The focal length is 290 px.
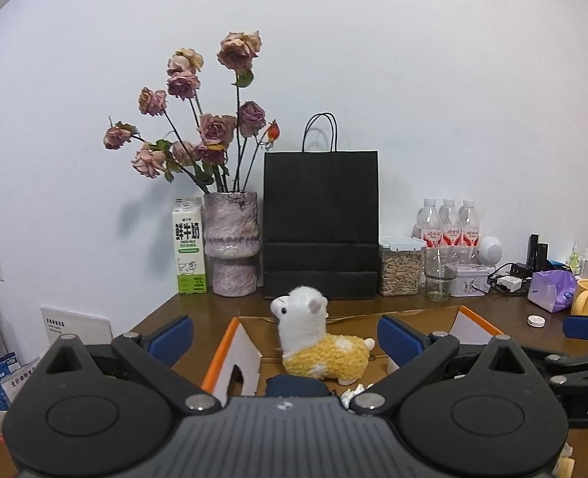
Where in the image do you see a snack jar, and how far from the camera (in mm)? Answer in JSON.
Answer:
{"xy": [400, 265], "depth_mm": 627}

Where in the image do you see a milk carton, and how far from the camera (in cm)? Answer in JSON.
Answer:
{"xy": [189, 246], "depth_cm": 66.4}

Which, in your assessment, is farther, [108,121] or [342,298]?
[108,121]

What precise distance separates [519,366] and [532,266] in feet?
3.016

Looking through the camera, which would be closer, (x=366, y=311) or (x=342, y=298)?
(x=366, y=311)

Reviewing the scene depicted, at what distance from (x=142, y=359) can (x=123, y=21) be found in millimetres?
1151

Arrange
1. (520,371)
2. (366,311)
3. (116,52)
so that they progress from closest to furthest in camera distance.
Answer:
1. (520,371)
2. (366,311)
3. (116,52)

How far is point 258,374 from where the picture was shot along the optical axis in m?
0.343

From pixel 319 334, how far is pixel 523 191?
811 millimetres

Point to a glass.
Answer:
(440,273)

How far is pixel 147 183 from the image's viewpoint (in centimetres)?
75.2

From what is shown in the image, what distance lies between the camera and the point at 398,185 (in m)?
0.709

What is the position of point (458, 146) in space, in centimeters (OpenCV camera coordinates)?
(45.5, -25.7, 68.0)

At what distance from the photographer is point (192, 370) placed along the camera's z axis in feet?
1.171

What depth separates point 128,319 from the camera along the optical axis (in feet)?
2.685

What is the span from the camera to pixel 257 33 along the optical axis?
419mm

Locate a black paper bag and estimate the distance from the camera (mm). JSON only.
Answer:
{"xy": [321, 223], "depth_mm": 626}

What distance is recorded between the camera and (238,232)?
24.86 inches

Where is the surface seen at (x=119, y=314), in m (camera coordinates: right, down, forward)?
(-0.581, 0.249, 0.818)

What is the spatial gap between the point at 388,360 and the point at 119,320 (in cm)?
86.8

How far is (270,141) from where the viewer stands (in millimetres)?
507
